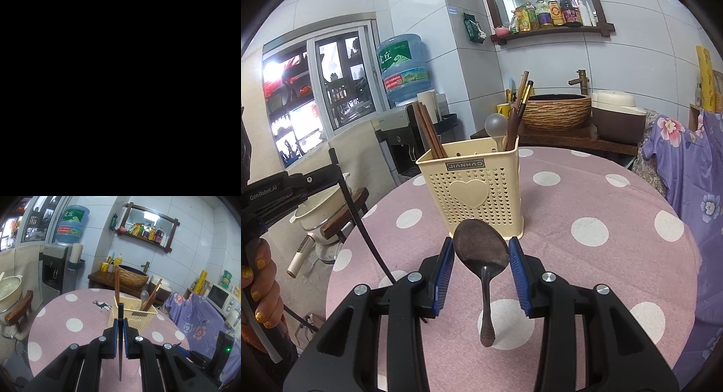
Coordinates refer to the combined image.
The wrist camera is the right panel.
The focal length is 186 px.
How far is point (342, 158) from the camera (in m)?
0.818
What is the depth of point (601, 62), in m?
0.679
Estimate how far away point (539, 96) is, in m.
0.920
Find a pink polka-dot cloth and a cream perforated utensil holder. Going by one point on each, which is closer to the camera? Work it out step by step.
Pink polka-dot cloth: pixel (587, 211), depth ~ 31.5 cm
Cream perforated utensil holder: pixel (473, 187), depth ~ 25.5 cm
Comparison: 25.5 < 31.5
Closer: cream perforated utensil holder
